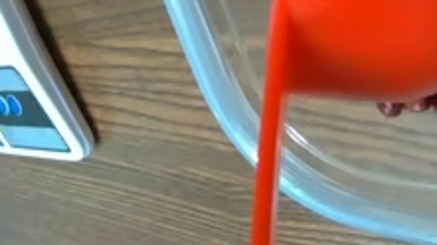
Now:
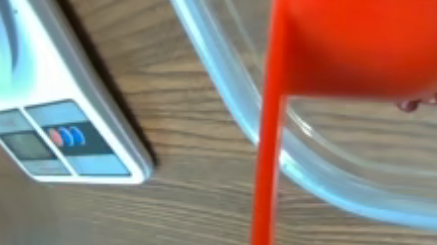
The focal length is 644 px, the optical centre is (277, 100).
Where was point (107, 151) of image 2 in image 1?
[46, 123]
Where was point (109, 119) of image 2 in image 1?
[51, 90]
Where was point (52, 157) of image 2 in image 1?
out of view
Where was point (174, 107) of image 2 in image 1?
[124, 84]
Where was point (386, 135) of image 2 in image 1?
[349, 134]
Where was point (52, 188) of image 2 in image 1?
out of view
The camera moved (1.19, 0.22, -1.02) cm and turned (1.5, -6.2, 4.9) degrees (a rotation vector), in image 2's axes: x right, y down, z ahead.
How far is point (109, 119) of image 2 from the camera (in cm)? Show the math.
In image 1: (51, 90)
Lens distortion: small
With the camera's turn undone = (51, 90) rotated by (-1.5, 6.2, -4.9) degrees = (127, 123)
Disparity in x = 127 - 109 = 18 px
Pixels from centre = 127 - 277 = -150 px
Depth = (focal length * move right - pixels from centre * move ahead) / disparity = (644 * 1.19 - (-150) * (-1.02)) / 18 = (766.36 - 153) / 18 = 613.36 / 18 = 34.1 cm
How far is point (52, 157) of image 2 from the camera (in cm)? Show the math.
In image 1: out of view, so can't triangulate
Depth by eye: about 41.1 cm
